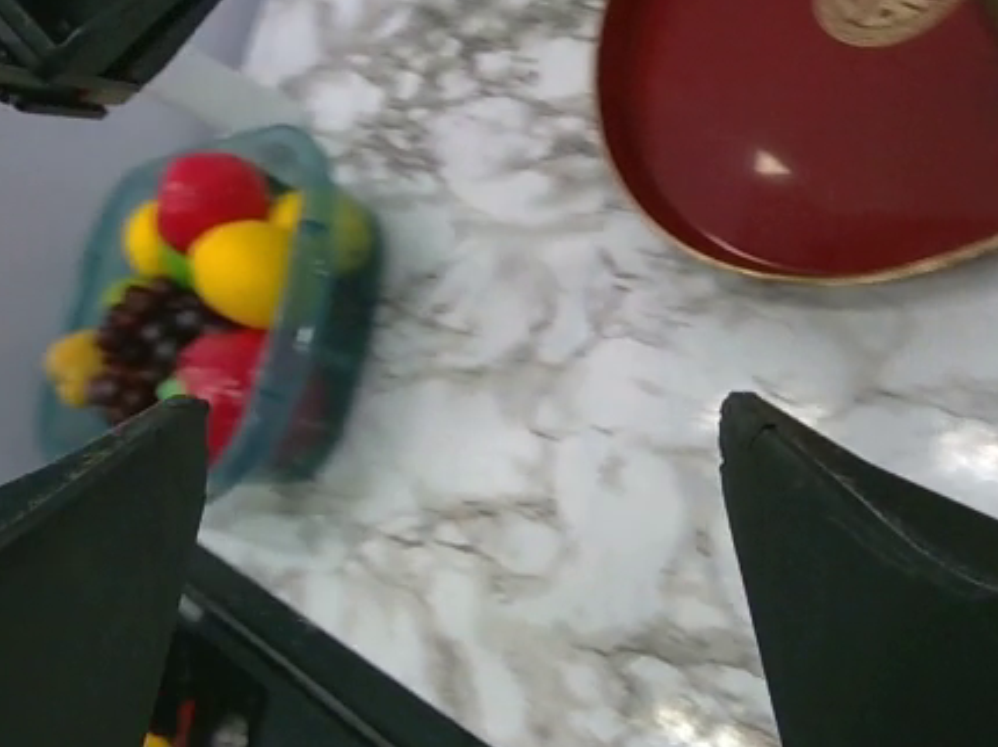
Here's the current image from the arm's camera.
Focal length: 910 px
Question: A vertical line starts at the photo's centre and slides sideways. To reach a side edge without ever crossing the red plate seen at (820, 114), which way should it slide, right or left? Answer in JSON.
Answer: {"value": "left"}

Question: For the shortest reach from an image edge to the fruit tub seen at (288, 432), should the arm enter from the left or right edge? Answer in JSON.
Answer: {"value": "left"}

